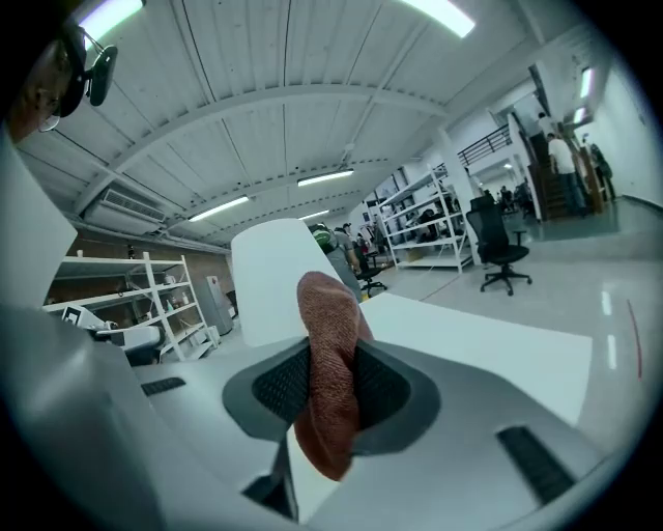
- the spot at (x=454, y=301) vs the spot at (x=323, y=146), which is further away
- the spot at (x=323, y=146)
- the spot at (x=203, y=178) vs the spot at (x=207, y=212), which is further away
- the spot at (x=207, y=212)
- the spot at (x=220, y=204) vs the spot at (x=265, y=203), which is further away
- the spot at (x=265, y=203)
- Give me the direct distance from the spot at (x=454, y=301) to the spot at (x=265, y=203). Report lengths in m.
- 4.69 metres
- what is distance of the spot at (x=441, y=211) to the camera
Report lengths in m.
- 2.63 metres
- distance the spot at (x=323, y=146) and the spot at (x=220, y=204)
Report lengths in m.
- 2.20 metres
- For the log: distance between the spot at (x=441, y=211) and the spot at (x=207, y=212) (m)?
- 4.51 metres
